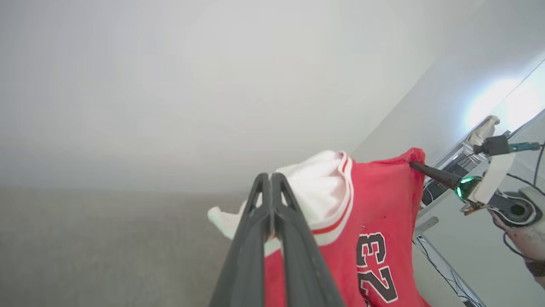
What is the direct line distance between the spot at pixel (118, 295) and the spot at pixel (141, 247), in cm?
4.7
depth from camera for the spot at pixel (141, 247)
(Unit: cm)
21.6
Estimate how far from the lens the spot at pixel (160, 277) is. (Unit: cm)
20.2
Who is nearer to the camera, the spot at pixel (203, 259) or the spot at pixel (118, 295)?
spot at pixel (118, 295)
Let me know the depth of the spot at pixel (47, 246). (Unit: cm)
17.4
What's the camera's distance to the spot at pixel (77, 292), in cm?
16.2
What's the range from the camera to the spot at pixel (43, 251), in cm?
17.0
Let me check the distance from the spot at pixel (160, 277) to the spot at pixel (77, 292). (Unit: cm)
6.5
